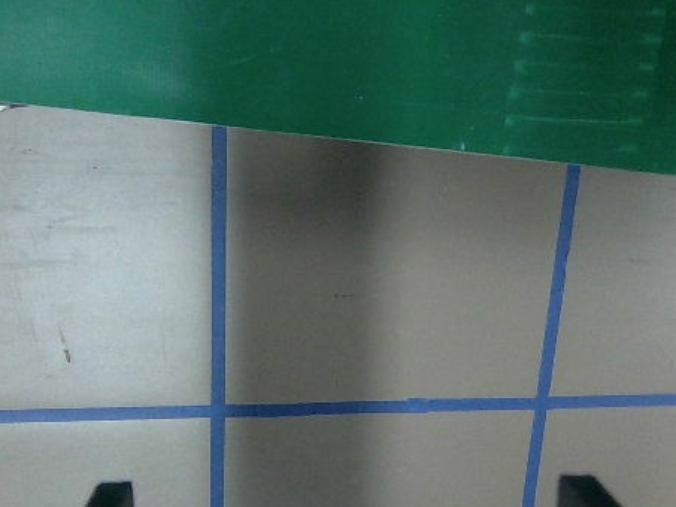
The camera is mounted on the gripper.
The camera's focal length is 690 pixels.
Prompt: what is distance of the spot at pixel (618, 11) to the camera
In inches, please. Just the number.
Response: 15.4

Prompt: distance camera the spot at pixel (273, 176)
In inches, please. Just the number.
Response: 17.9

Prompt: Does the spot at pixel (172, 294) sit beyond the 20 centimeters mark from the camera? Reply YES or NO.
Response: YES

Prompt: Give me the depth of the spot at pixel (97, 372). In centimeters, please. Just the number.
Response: 47.1

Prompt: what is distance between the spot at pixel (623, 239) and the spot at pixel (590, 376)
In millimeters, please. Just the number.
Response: 107

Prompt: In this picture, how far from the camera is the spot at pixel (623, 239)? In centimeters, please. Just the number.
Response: 50.7

